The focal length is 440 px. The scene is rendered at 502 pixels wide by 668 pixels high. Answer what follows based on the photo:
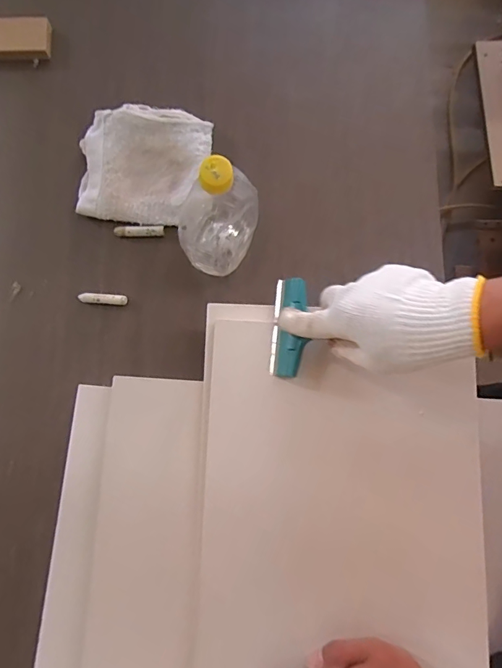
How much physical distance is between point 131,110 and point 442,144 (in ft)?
3.386

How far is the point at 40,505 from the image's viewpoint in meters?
0.520

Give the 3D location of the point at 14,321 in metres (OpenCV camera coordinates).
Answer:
(-0.292, -0.015, 0.548)

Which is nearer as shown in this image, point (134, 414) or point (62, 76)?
point (134, 414)

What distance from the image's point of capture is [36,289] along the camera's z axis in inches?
22.04

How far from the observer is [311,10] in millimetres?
650

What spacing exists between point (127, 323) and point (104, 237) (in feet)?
0.392

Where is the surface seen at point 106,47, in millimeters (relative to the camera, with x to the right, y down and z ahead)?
(-194, -386, 596)

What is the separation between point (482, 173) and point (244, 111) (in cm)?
98.1

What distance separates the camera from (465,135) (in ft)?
4.219

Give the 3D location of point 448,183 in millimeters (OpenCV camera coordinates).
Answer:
(574, -437, 1289)

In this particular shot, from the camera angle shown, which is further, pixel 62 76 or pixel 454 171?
pixel 454 171

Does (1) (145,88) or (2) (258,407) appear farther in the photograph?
(1) (145,88)

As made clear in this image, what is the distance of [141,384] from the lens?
48.8 cm

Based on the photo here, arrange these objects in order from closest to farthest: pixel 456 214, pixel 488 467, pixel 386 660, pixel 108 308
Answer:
pixel 386 660 → pixel 488 467 → pixel 108 308 → pixel 456 214

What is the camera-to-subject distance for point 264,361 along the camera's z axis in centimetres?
45.5

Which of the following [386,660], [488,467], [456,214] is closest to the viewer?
[386,660]

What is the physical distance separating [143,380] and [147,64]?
1.380ft

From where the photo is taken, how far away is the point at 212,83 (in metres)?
0.587

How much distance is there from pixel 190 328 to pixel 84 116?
0.330 meters

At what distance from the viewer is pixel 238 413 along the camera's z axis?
0.453 m

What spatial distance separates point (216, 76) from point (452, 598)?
0.666 metres

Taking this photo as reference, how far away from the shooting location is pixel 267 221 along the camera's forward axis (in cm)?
59.2
